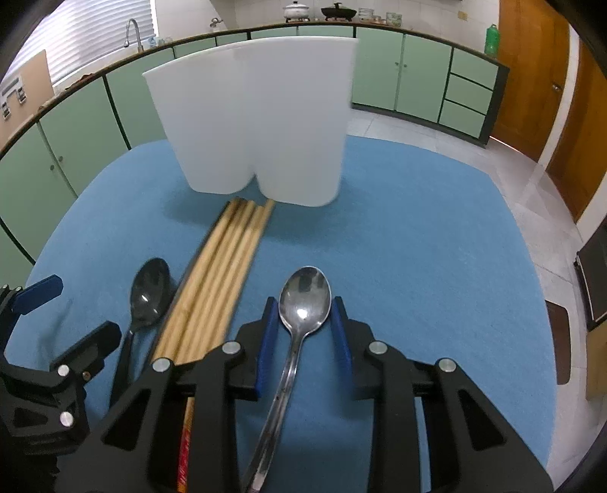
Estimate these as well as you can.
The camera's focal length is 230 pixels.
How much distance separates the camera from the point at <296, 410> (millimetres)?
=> 105
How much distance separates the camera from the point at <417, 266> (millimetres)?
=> 159
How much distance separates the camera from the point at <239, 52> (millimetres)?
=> 88
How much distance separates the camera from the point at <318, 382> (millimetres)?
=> 115
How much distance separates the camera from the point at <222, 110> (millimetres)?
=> 126
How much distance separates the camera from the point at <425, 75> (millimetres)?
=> 1168
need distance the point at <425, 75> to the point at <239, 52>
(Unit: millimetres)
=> 1817
